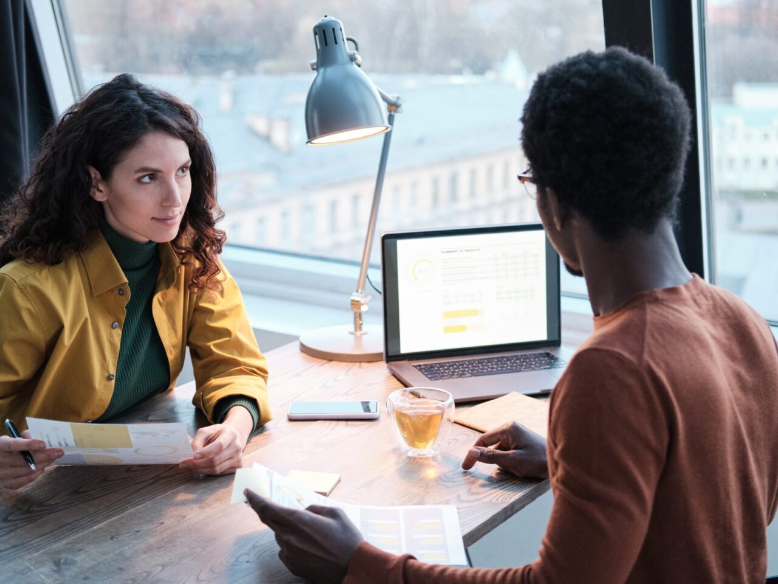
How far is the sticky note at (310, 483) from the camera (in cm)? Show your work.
Edges: (285, 476), (340, 481)
True size across the line of sight ≈ 8.6 cm
Size in pixels = √((340 − 285)² + (481 − 476)²) = 55 px
Focal length ≈ 840 px
Distance = focal length × true size ÷ size in pixels = 840 × 8.6 ÷ 55 = 131.3 cm
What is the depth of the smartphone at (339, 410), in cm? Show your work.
Edges: (287, 410), (379, 410)
True size across the line of sight ≈ 17.4 cm
Size in pixels = 379 − 287 = 92 px
Distance = focal length × true size ÷ size in pixels = 840 × 17.4 ÷ 92 = 158.9 cm
